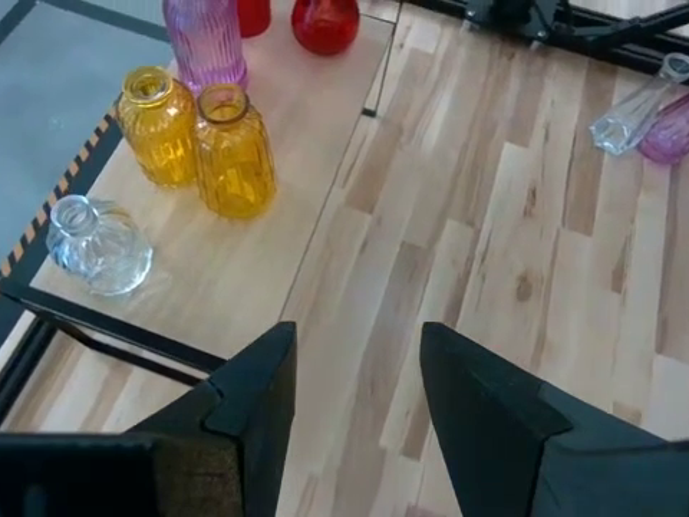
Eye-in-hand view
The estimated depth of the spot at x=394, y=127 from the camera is 0.636 metres.
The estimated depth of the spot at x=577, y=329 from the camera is 0.542 metres.
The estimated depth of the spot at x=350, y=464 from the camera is 0.463 metres.
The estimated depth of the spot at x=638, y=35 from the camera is 0.675 metres.
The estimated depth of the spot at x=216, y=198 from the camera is 0.373 metres.
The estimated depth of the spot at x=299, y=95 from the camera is 0.456 metres.
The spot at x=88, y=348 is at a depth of 0.482 metres.
